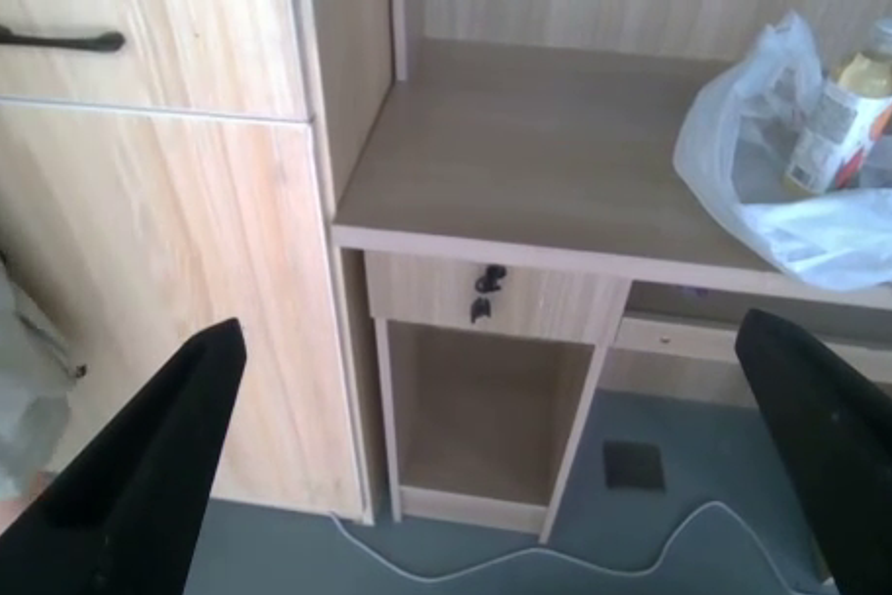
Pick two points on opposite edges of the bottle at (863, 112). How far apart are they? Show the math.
True size: about 7.1 cm
Edge pixels: (824, 91), (885, 125)
Size in pixels = sqrt((885 - 824)^2 + (125 - 91)^2) = 70 px
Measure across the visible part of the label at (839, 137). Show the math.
True size: about 7.0 cm
Edge pixels: (808, 121), (869, 152)
Size in pixels = sqrt((869 - 808)^2 + (152 - 121)^2) = 68 px
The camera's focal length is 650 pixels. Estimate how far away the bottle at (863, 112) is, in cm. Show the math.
Depth = focal length * true size / size in pixels = 650 * 7.1 / 70 = 65.9 cm
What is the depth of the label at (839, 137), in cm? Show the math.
Depth = focal length * true size / size in pixels = 650 * 7.0 / 68 = 66.9 cm
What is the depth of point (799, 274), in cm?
60.4
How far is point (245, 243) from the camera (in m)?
0.698
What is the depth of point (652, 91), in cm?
85.0
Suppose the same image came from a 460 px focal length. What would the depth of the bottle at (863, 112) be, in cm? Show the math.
Depth = focal length * true size / size in pixels = 460 * 7.1 / 70 = 46.7 cm
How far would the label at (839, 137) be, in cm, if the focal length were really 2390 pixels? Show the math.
Depth = focal length * true size / size in pixels = 2390 * 7.0 / 68 = 246.0 cm
